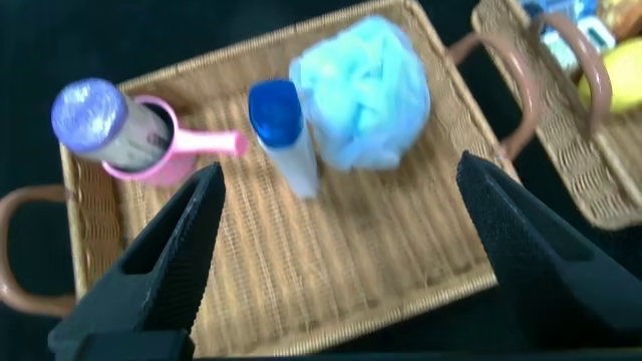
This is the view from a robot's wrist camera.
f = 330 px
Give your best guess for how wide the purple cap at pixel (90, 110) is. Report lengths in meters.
0.062 meters
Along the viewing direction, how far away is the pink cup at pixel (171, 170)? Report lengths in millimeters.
339 millimeters
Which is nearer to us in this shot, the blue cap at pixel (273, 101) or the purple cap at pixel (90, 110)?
The blue cap
